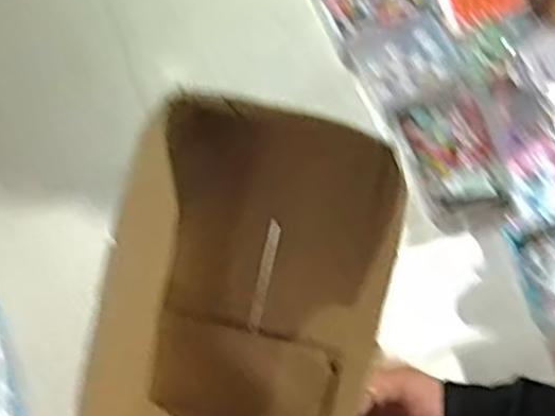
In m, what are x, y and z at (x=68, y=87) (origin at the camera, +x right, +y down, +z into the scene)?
(-0.470, -0.276, 1.744)

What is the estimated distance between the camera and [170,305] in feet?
1.439

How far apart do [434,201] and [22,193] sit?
97.0 centimetres

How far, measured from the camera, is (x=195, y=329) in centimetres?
43.8

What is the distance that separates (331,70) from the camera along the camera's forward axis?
5.122 feet

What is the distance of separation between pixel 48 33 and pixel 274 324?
144.2 cm

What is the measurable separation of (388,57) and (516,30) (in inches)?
12.80

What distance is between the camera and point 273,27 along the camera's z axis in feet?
5.420

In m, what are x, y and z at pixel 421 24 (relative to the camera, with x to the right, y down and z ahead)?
(0.283, -0.357, 1.417)

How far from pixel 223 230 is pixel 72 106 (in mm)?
1414

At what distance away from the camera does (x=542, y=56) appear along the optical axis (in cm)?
113.0

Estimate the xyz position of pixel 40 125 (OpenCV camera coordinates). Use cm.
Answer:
(-53.7, -19.1, 176.9)

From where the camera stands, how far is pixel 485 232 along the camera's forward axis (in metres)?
1.372

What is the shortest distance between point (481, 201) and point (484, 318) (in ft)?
0.728

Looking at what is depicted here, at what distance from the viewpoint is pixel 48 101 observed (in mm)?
1756

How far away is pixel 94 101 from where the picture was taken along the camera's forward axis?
1744 millimetres

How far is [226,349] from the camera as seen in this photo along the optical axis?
437mm

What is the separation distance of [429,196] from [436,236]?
0.249ft
